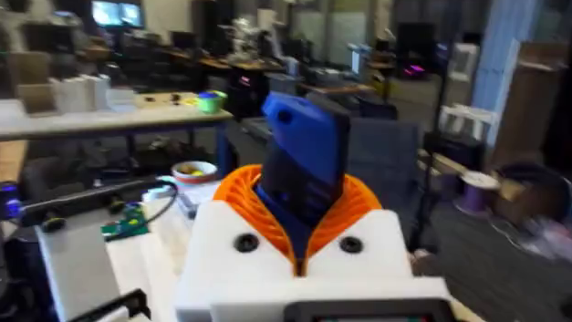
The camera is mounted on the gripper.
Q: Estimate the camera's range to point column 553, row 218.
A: 2.584 meters
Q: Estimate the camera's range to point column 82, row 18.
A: 4.125 meters
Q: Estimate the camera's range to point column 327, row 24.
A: 5.052 meters
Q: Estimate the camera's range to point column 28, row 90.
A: 1.589 meters
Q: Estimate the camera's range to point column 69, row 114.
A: 1.686 meters
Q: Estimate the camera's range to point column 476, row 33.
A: 4.067 meters
